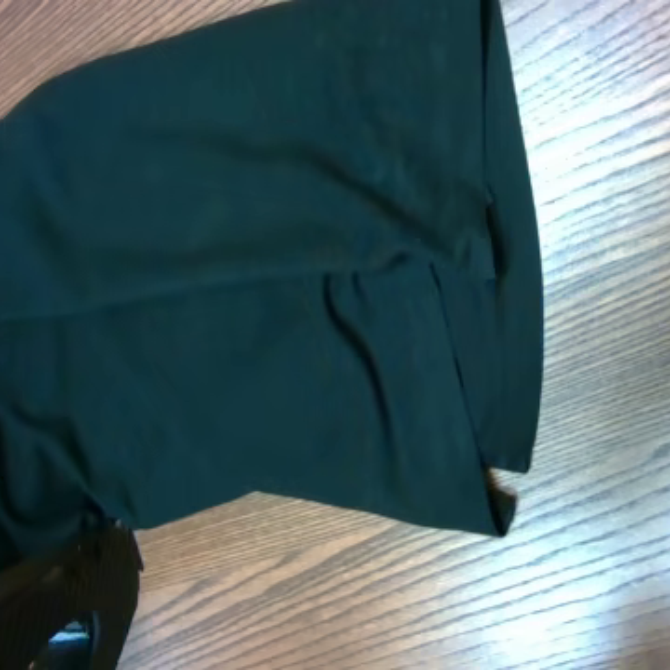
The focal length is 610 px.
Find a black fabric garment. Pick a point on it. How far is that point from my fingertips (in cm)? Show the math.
Where the fingertips would meet: pixel (414, 554), depth ~ 9.5 cm
Black fabric garment: pixel (187, 306), depth ~ 36.4 cm
Forward = object depth - fingertip depth = 36.4 - 9.5 = 26.9 cm
Right of the fingertips ~ -13.8 cm
Down from the fingertips ~ -5.1 cm
Straight-line distance = sqrt(forward**2 + right**2 + down**2) = sqrt(26.9**2 + (-13.8)**2 + (-5.1)**2) = 30.7 cm
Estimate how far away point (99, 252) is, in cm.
37.0
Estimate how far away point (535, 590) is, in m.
0.34
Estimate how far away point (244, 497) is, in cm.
38.3
